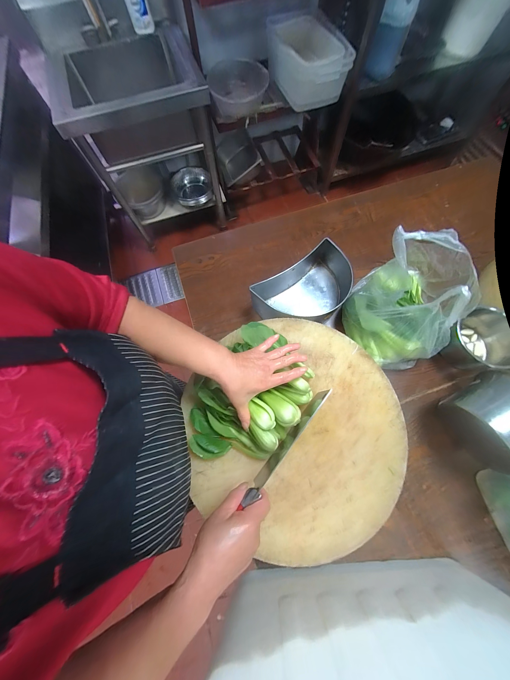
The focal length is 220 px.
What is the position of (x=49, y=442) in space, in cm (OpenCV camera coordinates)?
(-14.6, 7.3, 15.6)

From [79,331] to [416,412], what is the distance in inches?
23.77

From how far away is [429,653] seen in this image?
24.0 cm

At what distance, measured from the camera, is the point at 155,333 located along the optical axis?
11.76 inches

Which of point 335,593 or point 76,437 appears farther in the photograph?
point 335,593

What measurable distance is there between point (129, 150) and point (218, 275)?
0.825 meters

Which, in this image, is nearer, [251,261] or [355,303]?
[355,303]

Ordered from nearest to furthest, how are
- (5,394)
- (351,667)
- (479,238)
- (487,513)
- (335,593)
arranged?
(5,394) < (351,667) < (335,593) < (487,513) < (479,238)

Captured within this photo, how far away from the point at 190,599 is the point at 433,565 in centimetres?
42.5

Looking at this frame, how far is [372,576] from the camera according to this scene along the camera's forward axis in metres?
0.361

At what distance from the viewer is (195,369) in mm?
319

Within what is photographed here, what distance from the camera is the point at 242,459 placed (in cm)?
38.7

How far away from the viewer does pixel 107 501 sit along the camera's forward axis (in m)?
0.168

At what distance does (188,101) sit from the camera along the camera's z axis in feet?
2.711

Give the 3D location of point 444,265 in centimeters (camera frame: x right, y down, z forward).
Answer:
(38.0, -14.8, 44.0)

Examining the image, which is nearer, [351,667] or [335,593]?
[351,667]

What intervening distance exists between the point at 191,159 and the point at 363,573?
178.5 centimetres

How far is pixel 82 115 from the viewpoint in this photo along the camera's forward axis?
2.635ft

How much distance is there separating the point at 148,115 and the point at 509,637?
1.542 m

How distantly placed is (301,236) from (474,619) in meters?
0.749

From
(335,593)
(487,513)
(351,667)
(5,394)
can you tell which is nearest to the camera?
(5,394)

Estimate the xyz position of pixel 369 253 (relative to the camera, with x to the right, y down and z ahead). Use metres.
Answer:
(0.318, -0.240, 0.609)

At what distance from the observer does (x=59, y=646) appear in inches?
5.44
